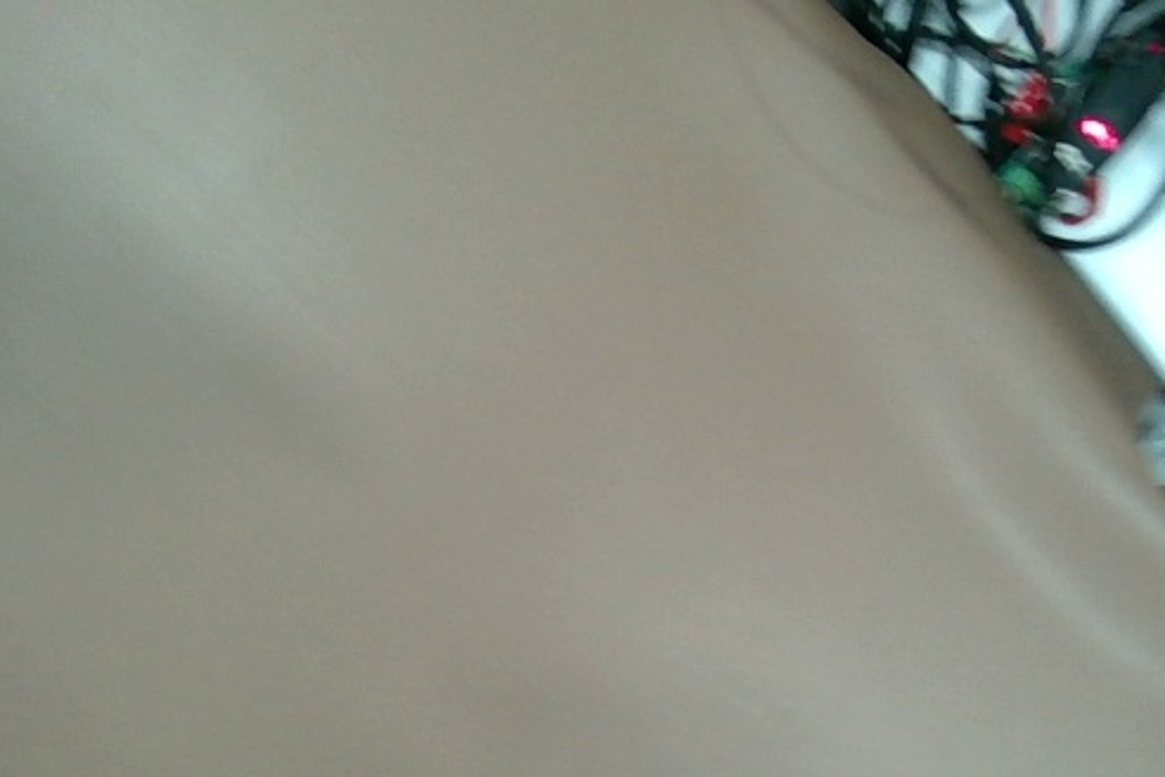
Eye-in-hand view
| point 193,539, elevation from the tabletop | 0.0 centimetres |
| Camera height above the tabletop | 41.4 centimetres |
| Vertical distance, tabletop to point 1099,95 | 2.9 centimetres |
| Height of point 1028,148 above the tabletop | 1.8 centimetres |
